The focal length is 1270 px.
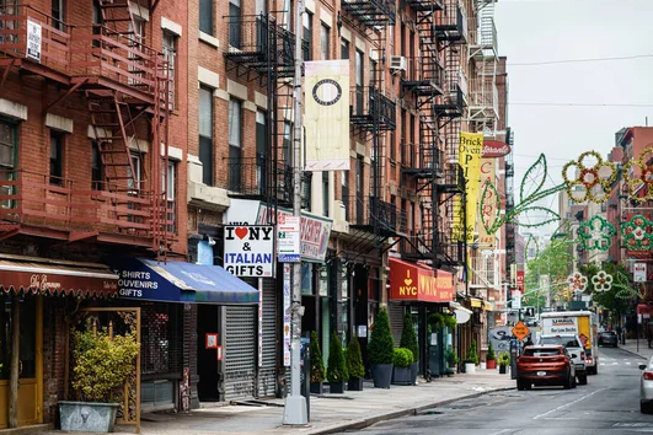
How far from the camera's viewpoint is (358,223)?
143 feet

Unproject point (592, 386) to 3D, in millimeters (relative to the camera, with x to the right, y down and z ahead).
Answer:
(9946, 6331, 47410)

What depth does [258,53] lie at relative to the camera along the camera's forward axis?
3159cm

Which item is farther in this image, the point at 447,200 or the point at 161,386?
the point at 447,200

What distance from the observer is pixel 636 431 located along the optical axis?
77.3 ft

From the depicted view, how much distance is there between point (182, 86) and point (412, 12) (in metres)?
26.3

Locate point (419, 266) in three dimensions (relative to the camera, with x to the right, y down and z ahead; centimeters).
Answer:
(379, 197, 5133)

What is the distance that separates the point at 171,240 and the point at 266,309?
8.67m

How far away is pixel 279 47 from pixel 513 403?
11.9m

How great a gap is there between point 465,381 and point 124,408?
2958 centimetres

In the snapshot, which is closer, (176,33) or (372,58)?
(176,33)

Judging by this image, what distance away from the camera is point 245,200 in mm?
31275

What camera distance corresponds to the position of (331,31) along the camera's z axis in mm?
40477

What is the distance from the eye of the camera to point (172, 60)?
1125 inches

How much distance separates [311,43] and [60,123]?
51.9 ft

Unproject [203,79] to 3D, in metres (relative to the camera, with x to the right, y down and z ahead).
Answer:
(-2.93, -3.30, 30.24)

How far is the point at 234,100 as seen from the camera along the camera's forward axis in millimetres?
32470

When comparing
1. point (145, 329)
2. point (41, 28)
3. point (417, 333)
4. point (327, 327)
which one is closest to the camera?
point (41, 28)

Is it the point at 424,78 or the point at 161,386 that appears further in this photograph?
the point at 424,78

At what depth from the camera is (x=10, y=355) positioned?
22.3 meters

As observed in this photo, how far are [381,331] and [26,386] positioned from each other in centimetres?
2019

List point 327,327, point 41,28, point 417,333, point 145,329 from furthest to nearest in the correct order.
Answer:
point 417,333 → point 327,327 → point 145,329 → point 41,28

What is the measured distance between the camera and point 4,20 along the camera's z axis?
71.4 ft
